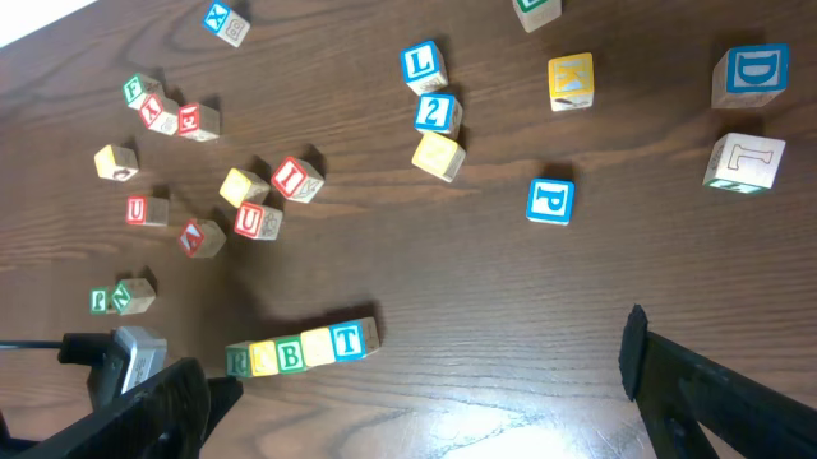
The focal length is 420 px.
Is the yellow block at [315, 338] or the blue-framed cube at [552, 195] nearer my end effector? Reply in plain English.
Among the yellow block at [315, 338] and the blue-framed cube at [552, 195], the end effector's fingertips are closer to the blue-framed cube.
